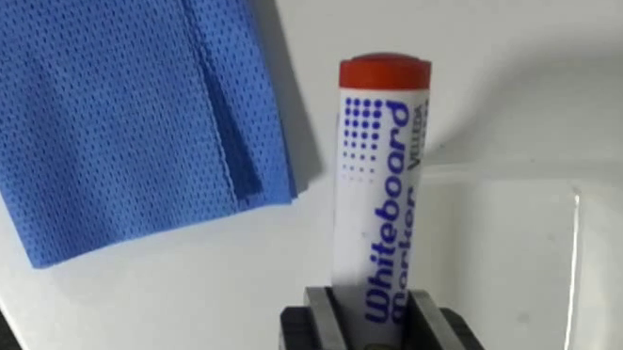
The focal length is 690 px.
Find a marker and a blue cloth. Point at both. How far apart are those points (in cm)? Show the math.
Marker: pixel (382, 77), depth ≈ 14.0 cm
Blue cloth: pixel (88, 8), depth ≈ 28.1 cm
Difference across the image ≈ 11.4 cm
Depth difference = 28.1 - 14.0 = 14.1 cm
Total distance = √(difference across the image² + depth difference²) = √(11.4² + 14.1²) = 18.1 cm
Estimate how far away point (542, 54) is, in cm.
27.4
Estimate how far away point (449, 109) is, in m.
0.28
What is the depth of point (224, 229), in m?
0.31
